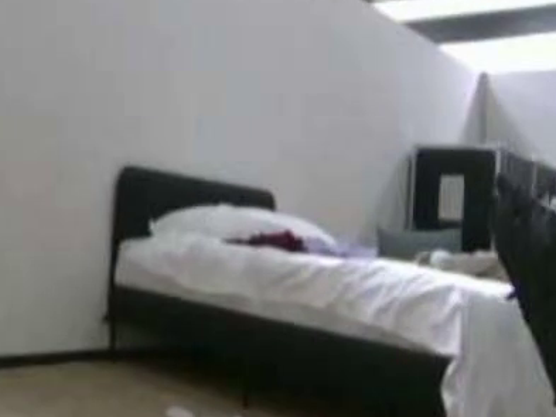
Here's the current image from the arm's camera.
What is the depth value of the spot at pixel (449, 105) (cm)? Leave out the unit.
703.1
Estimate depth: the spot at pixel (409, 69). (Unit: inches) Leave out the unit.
251.7
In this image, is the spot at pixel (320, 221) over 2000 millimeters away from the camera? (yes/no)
yes
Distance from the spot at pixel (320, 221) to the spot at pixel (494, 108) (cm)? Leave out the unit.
288.8
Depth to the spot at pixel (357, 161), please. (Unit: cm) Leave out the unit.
572.0
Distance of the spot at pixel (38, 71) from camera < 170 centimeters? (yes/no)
no
